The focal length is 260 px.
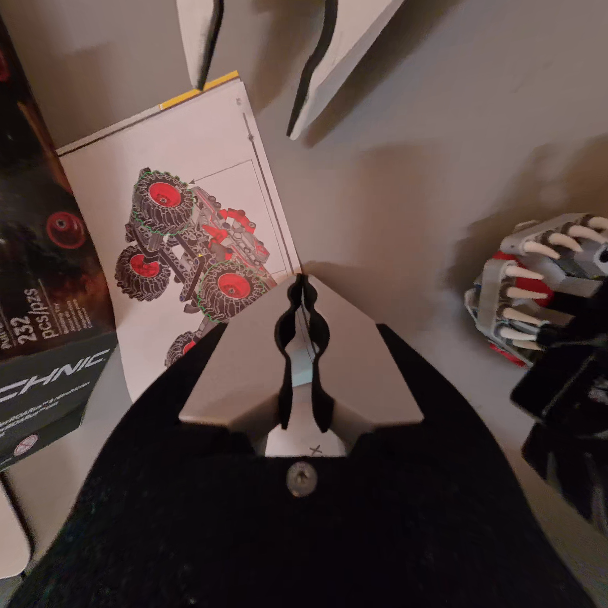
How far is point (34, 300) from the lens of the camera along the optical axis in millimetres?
124

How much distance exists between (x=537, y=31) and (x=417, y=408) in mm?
202

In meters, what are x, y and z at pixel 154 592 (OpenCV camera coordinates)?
(-0.022, 0.042, 0.037)

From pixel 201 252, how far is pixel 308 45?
13.2 centimetres

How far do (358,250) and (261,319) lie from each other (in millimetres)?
84

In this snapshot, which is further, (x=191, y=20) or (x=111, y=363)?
(x=111, y=363)

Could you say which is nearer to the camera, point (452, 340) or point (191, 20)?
point (191, 20)

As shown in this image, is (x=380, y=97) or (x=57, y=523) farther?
(x=57, y=523)

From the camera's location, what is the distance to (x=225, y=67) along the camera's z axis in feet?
0.49

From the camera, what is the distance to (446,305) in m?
0.15

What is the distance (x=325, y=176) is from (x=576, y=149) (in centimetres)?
13.5

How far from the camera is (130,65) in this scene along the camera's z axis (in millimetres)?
152

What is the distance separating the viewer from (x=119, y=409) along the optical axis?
0.603 ft

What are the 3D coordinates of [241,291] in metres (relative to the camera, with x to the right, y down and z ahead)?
(-0.039, -0.008, 0.158)

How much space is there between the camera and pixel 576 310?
0.10 meters

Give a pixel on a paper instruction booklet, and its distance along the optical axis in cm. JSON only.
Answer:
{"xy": [197, 158], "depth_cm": 15.6}

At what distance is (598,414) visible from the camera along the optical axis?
62mm

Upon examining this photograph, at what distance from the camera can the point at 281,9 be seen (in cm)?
14.1

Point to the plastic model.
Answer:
[539,282]
